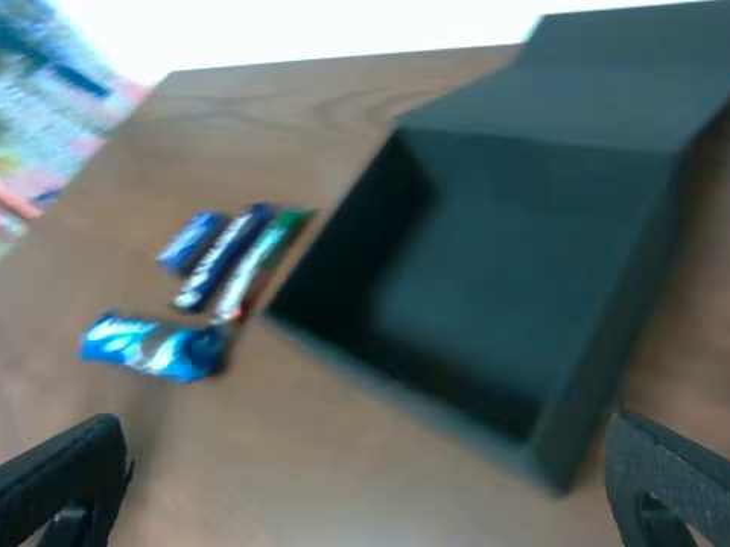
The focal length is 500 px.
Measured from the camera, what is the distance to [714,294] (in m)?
0.28

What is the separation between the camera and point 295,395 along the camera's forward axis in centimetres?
37.8

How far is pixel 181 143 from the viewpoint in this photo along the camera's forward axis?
0.73m

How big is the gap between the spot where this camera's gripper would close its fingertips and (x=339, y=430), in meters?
0.26

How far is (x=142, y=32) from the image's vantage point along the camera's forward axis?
2.995ft

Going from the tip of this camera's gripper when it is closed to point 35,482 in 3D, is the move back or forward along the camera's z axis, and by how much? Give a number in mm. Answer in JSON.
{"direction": "back", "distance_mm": 24}

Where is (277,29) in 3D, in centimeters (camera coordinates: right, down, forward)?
(-12.5, -35.0, 70.1)

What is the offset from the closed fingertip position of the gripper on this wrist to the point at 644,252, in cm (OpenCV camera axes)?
(14.4, -4.5, 15.8)

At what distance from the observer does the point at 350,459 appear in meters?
0.33

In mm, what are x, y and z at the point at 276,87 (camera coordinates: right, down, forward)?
(-125, -262, 691)

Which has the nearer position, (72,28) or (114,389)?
(114,389)

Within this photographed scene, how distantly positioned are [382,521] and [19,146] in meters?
1.10

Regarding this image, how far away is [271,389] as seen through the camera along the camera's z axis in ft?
1.28

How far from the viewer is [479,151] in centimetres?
35.1

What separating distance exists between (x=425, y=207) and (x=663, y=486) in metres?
0.35

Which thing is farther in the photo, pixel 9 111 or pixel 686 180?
pixel 9 111

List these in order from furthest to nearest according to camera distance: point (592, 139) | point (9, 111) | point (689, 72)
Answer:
point (9, 111) → point (689, 72) → point (592, 139)

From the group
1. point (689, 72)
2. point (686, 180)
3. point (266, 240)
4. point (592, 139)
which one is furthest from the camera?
point (266, 240)

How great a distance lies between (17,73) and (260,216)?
0.83 m

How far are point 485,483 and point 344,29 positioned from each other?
0.56m

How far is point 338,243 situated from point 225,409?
0.17 meters

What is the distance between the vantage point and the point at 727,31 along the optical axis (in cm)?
38.0

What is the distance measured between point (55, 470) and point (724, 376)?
0.30 m

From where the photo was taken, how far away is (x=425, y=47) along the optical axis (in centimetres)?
57.5

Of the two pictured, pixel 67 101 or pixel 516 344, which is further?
pixel 67 101

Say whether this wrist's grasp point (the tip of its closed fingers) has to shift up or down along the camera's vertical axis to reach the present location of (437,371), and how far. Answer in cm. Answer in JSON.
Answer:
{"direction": "down", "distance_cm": 3.2}

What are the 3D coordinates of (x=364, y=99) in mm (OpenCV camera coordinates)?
(-1, -200, 566)
